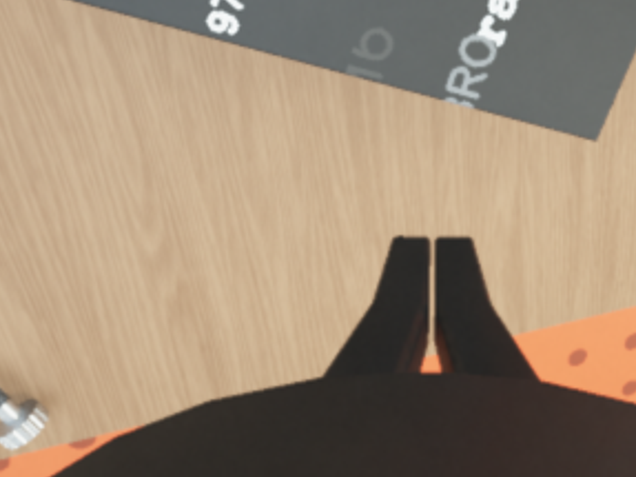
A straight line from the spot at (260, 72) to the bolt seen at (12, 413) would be 17.9 centimetres long.
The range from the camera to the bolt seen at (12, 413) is 30.0 centimetres.
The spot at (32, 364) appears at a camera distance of 30.4 centimetres.
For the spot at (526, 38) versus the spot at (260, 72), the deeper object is the spot at (260, 72).
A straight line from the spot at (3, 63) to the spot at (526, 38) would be 18.6 centimetres long.
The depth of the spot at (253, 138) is 26.2 centimetres.
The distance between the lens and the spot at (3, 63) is 23.8 centimetres.
